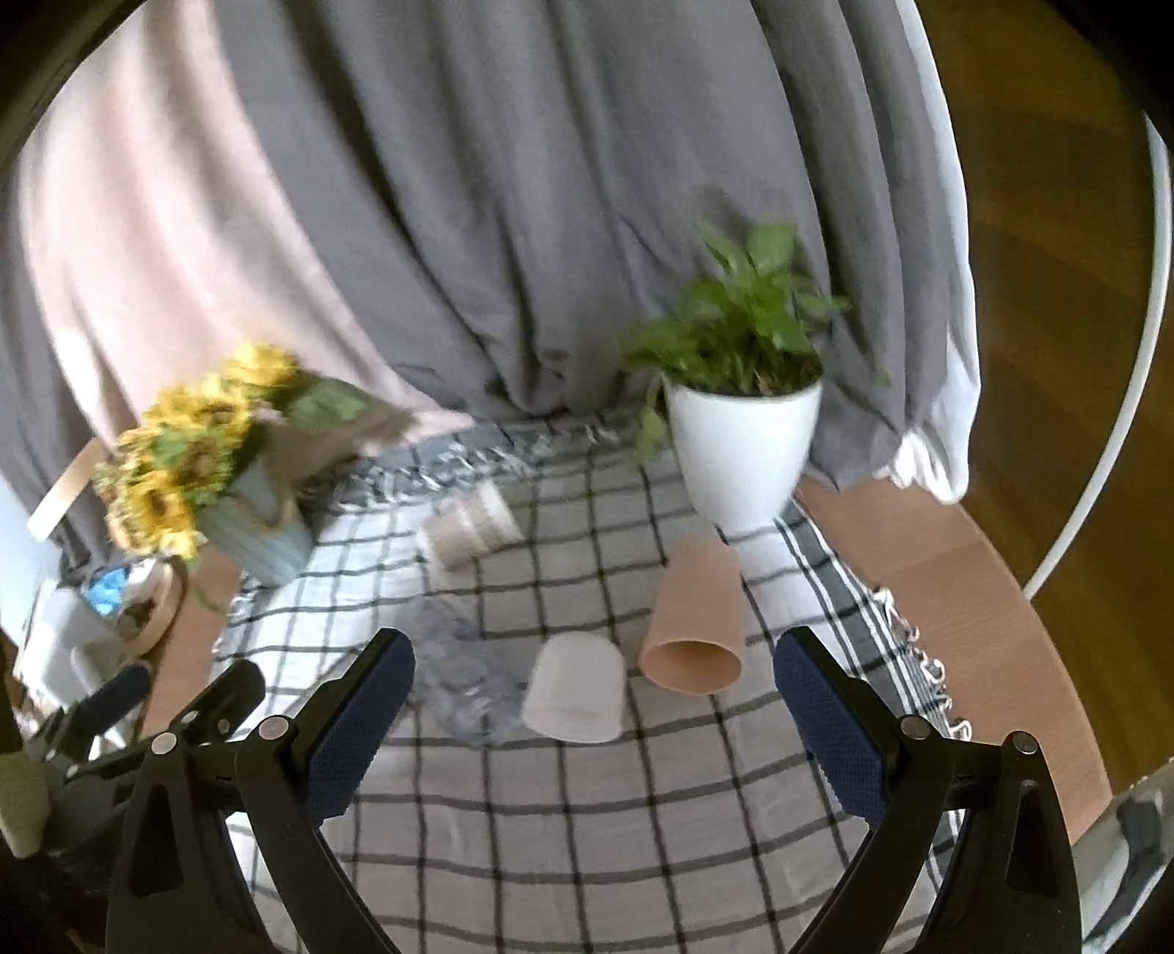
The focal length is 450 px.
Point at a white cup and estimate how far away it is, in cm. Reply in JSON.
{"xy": [577, 690], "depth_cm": 27.0}
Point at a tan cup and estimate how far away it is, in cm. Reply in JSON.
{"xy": [698, 624], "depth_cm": 28.4}
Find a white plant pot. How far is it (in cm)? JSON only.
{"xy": [742, 448], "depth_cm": 35.0}
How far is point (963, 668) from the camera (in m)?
0.267
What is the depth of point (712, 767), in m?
0.268
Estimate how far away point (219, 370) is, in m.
0.349
